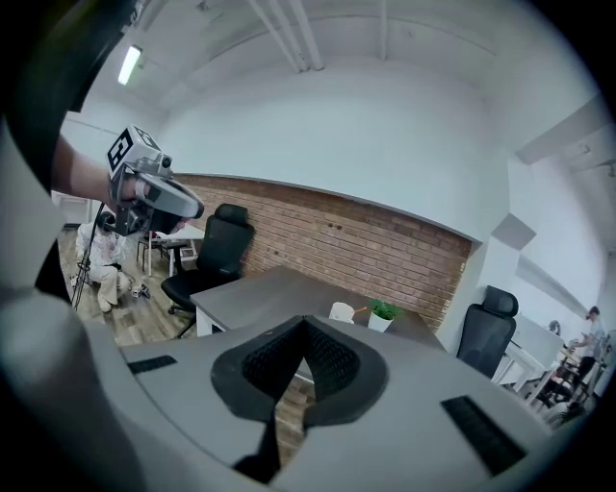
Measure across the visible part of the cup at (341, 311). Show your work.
Actual span: about 9.8 cm
Edge pixels: (331, 309), (354, 314)
Span in the image = sqrt((354 - 331)^2 + (314 - 309)^2) = 24 px
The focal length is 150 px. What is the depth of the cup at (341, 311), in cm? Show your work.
Depth = focal length * actual span / span in the image = 150 * 9.8 / 24 = 61.2 cm
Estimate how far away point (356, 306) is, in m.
0.834
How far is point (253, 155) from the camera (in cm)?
110.4
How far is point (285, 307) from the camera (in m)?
0.633
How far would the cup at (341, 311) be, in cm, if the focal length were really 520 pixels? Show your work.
Depth = focal length * actual span / span in the image = 520 * 9.8 / 24 = 212.3 cm
